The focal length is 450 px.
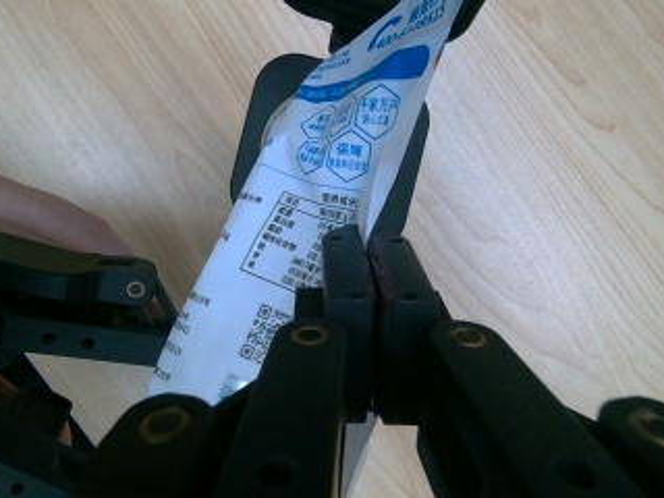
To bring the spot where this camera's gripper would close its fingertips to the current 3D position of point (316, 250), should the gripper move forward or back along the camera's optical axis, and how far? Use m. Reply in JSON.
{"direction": "forward", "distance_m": 0.018}

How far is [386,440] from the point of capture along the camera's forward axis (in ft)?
0.883

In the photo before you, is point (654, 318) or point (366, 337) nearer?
point (366, 337)

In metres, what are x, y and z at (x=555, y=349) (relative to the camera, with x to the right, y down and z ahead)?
(0.136, 0.061, 0.275)

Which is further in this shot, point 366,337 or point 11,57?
point 11,57

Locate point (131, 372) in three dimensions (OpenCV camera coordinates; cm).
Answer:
(-11.6, 7.2, 25.8)

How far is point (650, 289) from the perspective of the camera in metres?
0.278

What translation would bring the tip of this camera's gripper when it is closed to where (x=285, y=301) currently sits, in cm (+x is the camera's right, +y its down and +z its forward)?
(-2.0, 0.6, 1.3)

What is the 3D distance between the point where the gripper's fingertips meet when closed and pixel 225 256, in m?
0.047

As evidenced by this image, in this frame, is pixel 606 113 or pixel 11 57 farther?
pixel 606 113

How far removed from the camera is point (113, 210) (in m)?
0.255

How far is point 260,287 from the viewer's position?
0.425 feet

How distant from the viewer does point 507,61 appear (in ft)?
0.880

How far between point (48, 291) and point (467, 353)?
4.25 inches

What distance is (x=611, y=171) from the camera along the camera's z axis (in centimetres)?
27.4

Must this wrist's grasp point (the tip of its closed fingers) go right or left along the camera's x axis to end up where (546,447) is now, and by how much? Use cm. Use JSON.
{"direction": "right", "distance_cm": 1.8}

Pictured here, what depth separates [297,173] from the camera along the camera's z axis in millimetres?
139

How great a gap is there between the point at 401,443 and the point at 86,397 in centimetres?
18.7

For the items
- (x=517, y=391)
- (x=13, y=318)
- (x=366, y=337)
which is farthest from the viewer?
(x=13, y=318)

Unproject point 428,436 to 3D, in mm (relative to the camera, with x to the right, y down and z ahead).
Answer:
(17, 33, 78)

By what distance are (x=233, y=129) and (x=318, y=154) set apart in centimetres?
13.9

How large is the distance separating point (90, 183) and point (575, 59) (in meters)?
0.295

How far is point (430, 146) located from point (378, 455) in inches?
7.35

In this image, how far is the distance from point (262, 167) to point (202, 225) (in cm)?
12.5

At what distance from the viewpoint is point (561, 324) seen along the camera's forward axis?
0.275 m

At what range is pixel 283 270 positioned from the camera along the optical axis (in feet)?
0.430

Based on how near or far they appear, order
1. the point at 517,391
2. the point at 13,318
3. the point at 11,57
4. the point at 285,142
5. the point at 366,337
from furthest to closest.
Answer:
the point at 11,57, the point at 285,142, the point at 13,318, the point at 366,337, the point at 517,391
